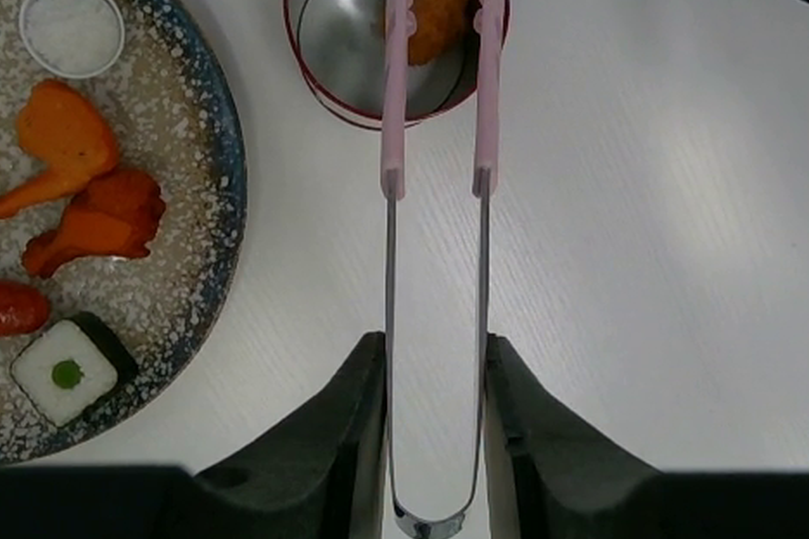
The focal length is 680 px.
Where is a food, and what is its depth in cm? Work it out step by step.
Location: (76, 361)
Edge pixels: (45, 333), (98, 400)
Apparent size = √((98 − 45)² + (400 − 333)²) = 85 px
Physical size ≈ 4.0 cm
Distance from the camera = focal length × physical size / apparent size = 680 × 4.0 / 85 = 32.0 cm
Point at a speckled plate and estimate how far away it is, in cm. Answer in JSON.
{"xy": [165, 97], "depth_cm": 32.2}
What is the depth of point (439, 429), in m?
0.382
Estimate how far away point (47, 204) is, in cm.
32.3
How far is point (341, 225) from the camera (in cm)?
35.4
